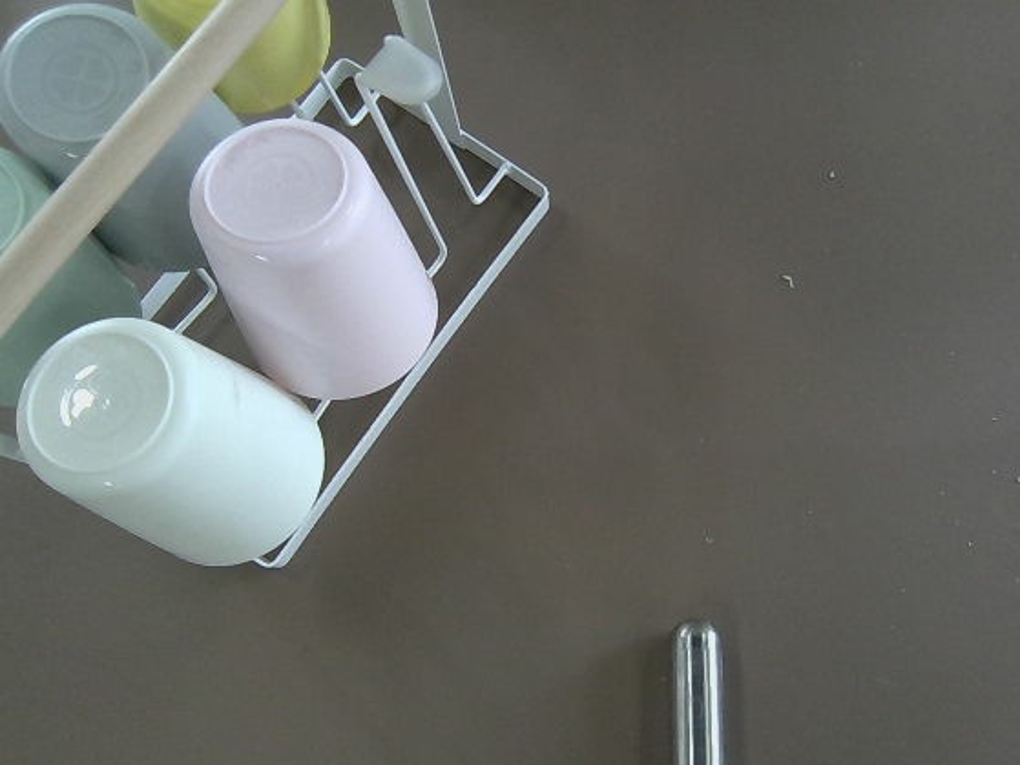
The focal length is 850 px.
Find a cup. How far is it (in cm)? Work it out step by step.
Location: (322, 274)
Opposite edges: (245, 130), (379, 388)
Size in the image = √((379 − 245)² + (388 − 130)²) = 291 px
Physical size ≈ 10.0 cm
Distance from the camera = focal length × physical size / size in the image = 850 × 10.0 / 291 = 29.2 cm
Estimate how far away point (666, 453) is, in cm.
41.9
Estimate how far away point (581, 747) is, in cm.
39.4
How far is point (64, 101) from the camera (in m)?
0.272
